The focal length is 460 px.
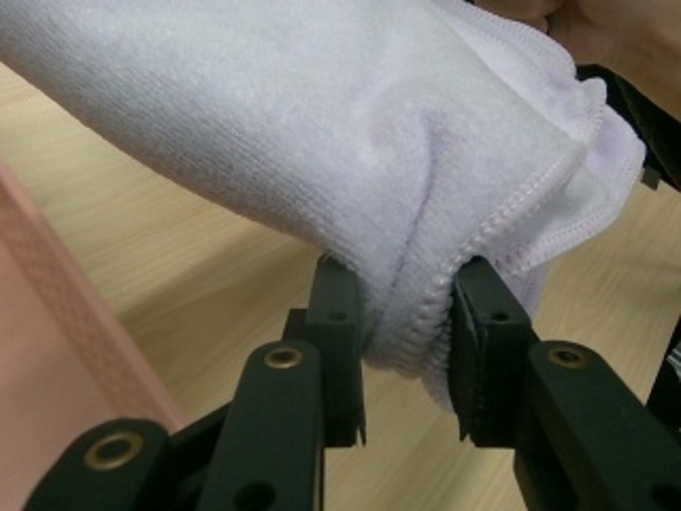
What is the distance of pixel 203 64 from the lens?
0.091 metres

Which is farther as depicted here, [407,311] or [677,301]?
[677,301]

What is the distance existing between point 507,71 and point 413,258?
0.251ft

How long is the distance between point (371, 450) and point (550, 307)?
0.198 metres

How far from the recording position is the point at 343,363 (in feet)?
0.250

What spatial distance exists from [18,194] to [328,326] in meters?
0.206

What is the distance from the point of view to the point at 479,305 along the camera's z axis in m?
0.080

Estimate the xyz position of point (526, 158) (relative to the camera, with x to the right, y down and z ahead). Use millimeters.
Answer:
(40, -21, 97)

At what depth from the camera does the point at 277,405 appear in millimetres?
59

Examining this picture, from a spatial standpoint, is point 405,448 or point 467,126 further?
point 405,448

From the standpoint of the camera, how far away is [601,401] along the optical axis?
59 millimetres

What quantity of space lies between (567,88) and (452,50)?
0.048 m

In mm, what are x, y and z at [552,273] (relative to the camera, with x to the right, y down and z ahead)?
(183, 16, 392)

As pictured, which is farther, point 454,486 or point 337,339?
point 454,486

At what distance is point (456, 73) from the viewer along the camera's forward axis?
0.359ft

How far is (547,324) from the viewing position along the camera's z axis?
1.158 ft

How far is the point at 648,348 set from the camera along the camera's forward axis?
0.368 meters

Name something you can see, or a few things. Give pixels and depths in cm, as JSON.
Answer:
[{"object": "basket", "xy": [1, 352], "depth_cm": 23.8}, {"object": "towel", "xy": [328, 139], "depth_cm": 9.2}]
